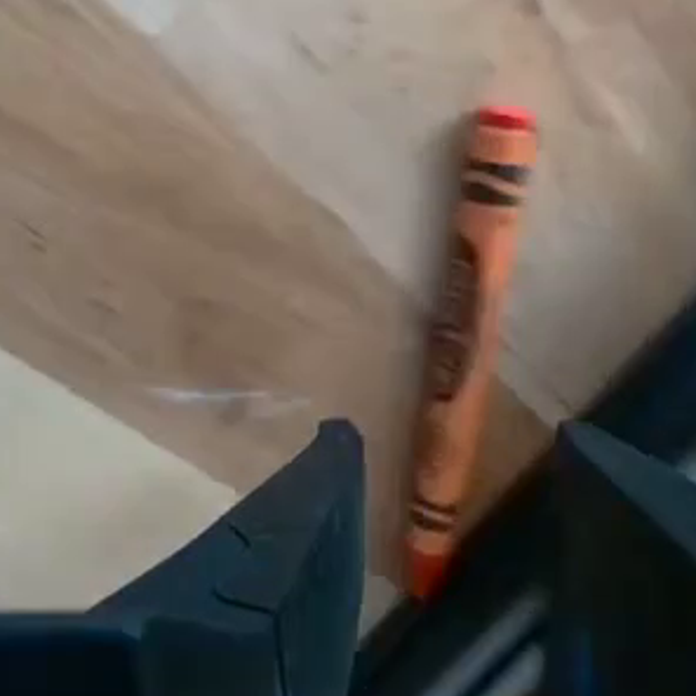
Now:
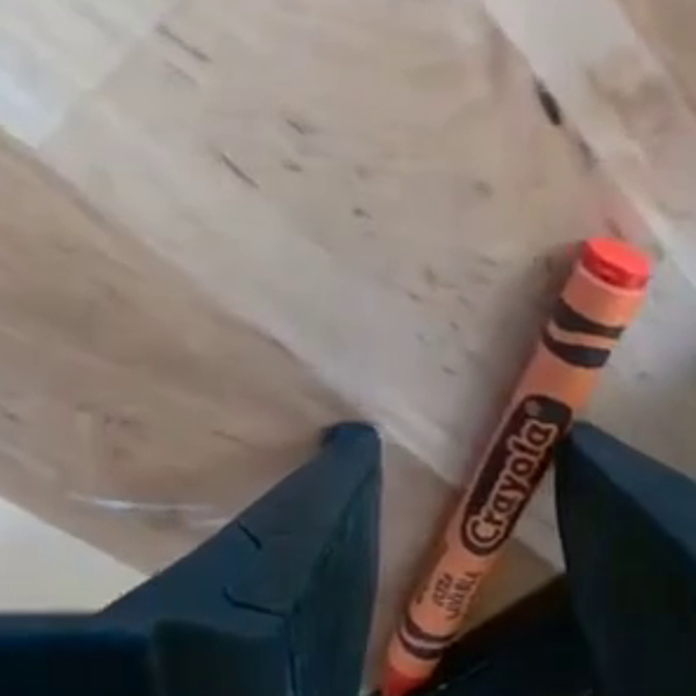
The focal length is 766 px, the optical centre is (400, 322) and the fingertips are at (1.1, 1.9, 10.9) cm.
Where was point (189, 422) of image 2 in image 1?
[260, 302]
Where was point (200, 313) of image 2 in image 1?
[274, 189]
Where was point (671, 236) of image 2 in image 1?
[617, 107]
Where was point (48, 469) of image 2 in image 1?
[127, 360]
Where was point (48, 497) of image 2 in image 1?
[125, 391]
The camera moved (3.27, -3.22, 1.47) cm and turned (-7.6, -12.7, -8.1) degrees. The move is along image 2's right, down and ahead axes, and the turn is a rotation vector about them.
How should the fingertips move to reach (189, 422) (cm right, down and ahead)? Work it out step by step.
In image 1: (260, 302)
Lens distortion: small
Corrected for the turn = (260, 302) rotated by (7.6, 12.7, 8.1) degrees = (442, 193)
Parallax in x = 442 - 189 = 253 px
Pixels from centre = 442 - 400 = 42 px
Depth = (focal length * move right - pixels from centre * move ahead) / parallax = (766 * 3.27 - 42 * 1.47) / 253 = (2504.82 - 61.74) / 253 = 2443.08 / 253 = 9.7 cm
Right of the camera = (x - centre x) * depth / focal length = (189 - 400) * 9.7 / 766 = -2.7 cm
Down from the camera = (y - centre y) * depth / focal length = (422 - 322) * 9.7 / 766 = 1.3 cm
From the fingertips = (right, down, depth) - fingertips = (-2.7, 1.3, 9.7) - (1.1, 1.9, 10.9) = (-3.8, -0.6, -1.2) cm
Would closing now pinch that exact spot? maybe
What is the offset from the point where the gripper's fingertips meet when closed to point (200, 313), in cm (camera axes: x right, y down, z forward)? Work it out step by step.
In image 1: (274, 189)
Lens distortion: small
Corrected for the turn = (274, 189) rotated by (7.6, 12.7, 8.1) degrees = (471, 78)
Parallax in x = 471 - 200 = 271 px
Pixels from centre = 471 - 400 = 71 px
Depth = (focal length * move right - pixels from centre * move ahead) / parallax = (766 * 3.27 - 71 * 1.47) / 271 = (2504.82 - 104.37) / 271 = 2400.45 / 271 = 8.9 cm
Right of the camera = (x - centre x) * depth / focal length = (200 - 400) * 8.9 / 766 = -2.3 cm
Down from the camera = (y - centre y) * depth / focal length = (313 - 322) * 8.9 / 766 = -0.1 cm
From the fingertips = (right, down, depth) - fingertips = (-2.3, -0.1, 8.9) - (1.1, 1.9, 10.9) = (-3.4, -2.0, -2.0) cm
Would closing now pinch that exact spot? no
